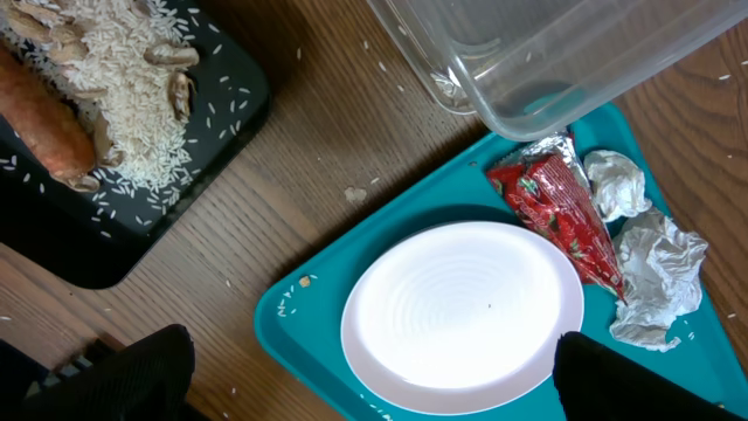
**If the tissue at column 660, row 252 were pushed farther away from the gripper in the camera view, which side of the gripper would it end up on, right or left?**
Right.

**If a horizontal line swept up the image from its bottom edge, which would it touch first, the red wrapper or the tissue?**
The tissue.

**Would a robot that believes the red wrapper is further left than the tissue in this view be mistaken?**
No.

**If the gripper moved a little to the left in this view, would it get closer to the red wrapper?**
No.

